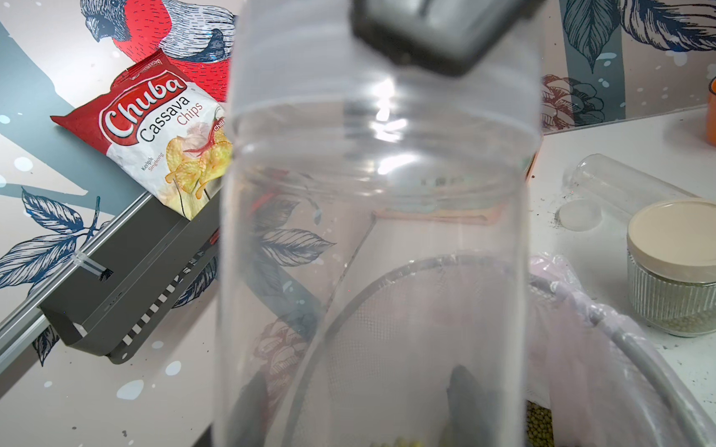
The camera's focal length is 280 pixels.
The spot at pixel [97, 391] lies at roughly 0.418 m from the camera.
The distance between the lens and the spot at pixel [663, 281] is 0.275 m.
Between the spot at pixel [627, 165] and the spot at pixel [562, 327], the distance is 0.459 m.
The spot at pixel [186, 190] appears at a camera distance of 0.410 m.
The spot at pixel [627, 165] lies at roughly 0.472 m from the camera.
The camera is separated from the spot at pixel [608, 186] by 0.480 m.
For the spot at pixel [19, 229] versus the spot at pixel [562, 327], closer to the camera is the spot at pixel [562, 327].
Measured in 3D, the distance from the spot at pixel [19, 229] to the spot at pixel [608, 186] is 0.885 m.
